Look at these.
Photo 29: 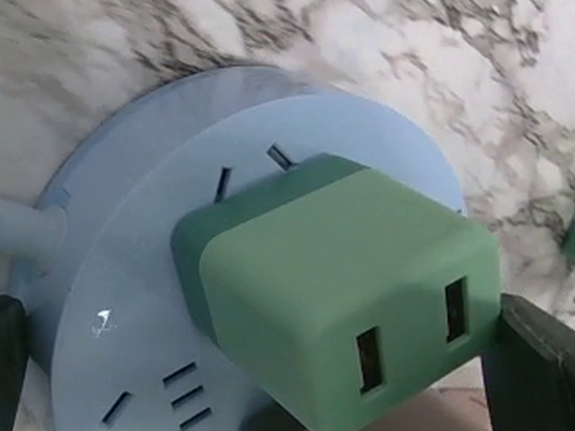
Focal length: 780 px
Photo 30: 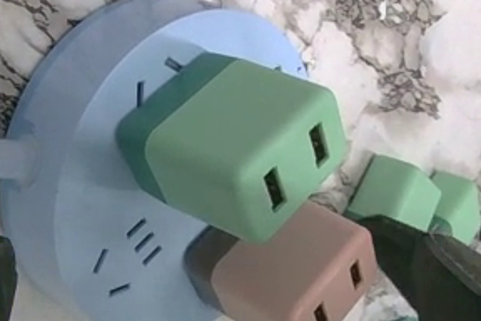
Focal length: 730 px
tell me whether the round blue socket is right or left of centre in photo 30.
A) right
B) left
B
